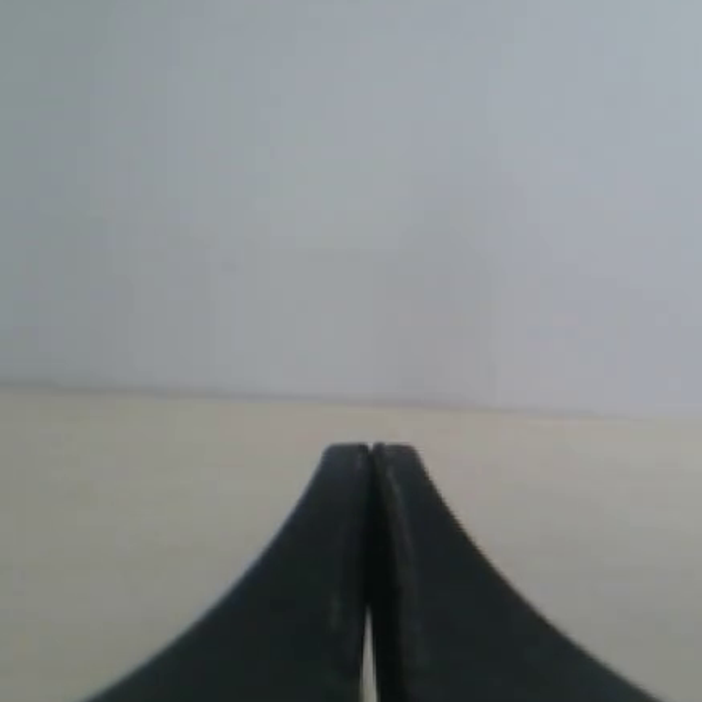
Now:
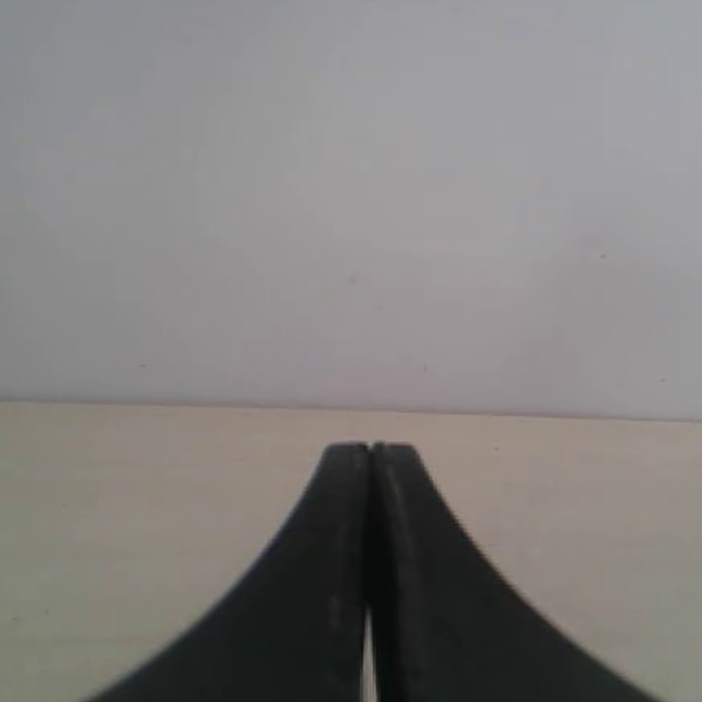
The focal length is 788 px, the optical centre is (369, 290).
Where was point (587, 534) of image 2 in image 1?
hidden
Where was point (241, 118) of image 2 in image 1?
[114, 95]
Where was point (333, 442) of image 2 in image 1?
[201, 426]
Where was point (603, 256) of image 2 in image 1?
[479, 253]
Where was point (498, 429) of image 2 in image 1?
[368, 412]
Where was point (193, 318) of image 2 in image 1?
[57, 296]
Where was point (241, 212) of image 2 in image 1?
[112, 192]
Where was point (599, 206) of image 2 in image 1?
[479, 206]
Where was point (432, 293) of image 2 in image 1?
[311, 280]
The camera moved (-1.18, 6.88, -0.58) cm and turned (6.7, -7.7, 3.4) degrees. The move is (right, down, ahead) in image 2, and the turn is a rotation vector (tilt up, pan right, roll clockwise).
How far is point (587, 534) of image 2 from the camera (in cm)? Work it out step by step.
Match in image 1: hidden, so can't triangulate
Depth by eye ≈ 55.4 cm
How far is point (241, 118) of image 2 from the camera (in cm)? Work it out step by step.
Match in image 1: (114, 95)
Lens distortion: small
Without the rotation = (114, 95) rotated by (-6.7, 7.7, -3.4) degrees = (223, 207)
Shift in y = 207 - 118 = 89 px
Pixels from centre = 207 - 290 = -83 px
Depth = (focal length · move down - pixels from centre · move ahead) / shift = (788 · 6.88 - (-83) · (-0.58)) / 89 = (5421.44 - 48.14) / 89 = 5373.3 / 89 = 60.4 cm
